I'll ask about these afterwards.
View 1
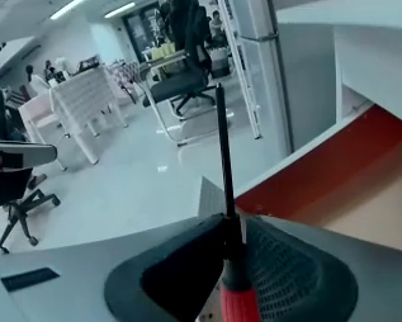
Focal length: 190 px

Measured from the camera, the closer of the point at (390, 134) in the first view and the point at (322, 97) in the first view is the point at (390, 134) in the first view.
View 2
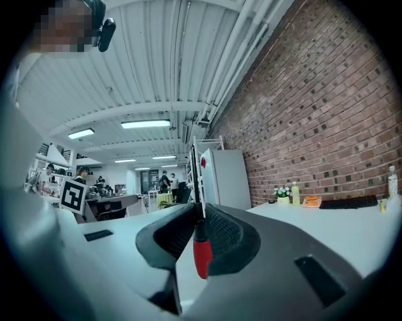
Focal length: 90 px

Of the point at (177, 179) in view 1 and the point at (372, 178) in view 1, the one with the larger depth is the point at (177, 179) in view 1.
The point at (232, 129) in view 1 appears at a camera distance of 5 ft.
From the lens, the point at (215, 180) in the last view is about 4 ft away.
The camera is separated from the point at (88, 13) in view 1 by 11 ft.
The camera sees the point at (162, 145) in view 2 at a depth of 12 ft.
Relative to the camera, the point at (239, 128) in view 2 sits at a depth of 5 ft.
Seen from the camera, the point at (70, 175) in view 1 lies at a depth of 6 ft.
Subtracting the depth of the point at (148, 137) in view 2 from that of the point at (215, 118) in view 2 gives -3 ft.
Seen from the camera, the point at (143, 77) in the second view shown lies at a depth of 4 ft.
